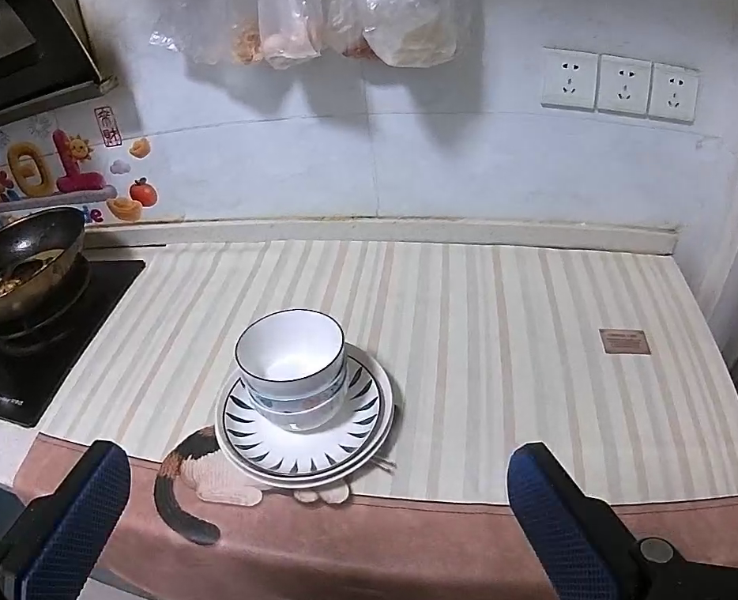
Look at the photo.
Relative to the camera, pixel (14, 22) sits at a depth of 0.522 metres.
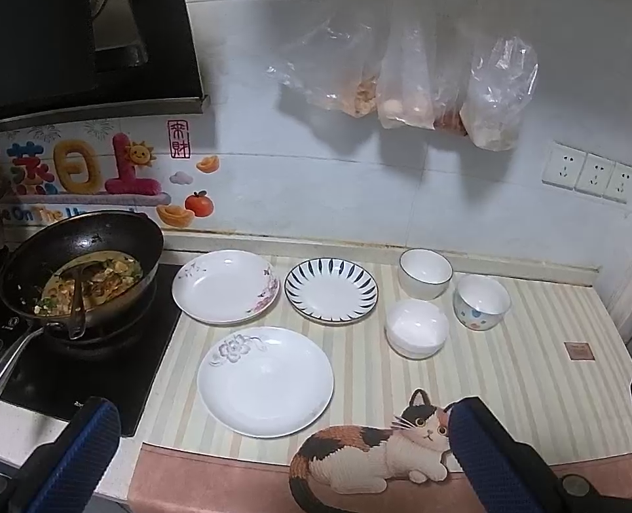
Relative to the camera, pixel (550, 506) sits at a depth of 0.064 metres.
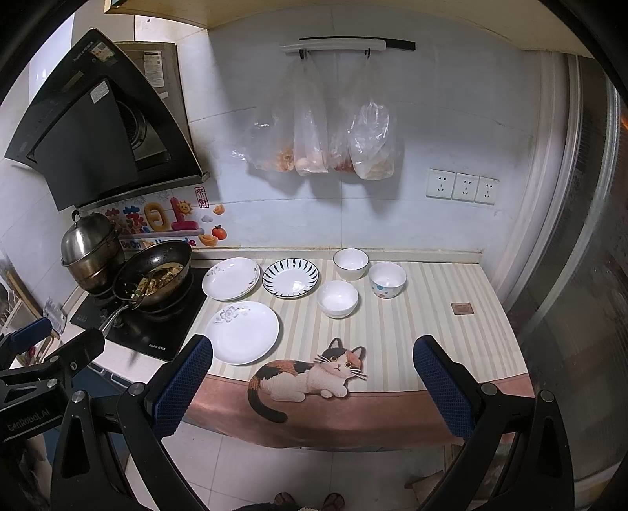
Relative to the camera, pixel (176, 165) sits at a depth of 0.581 metres.
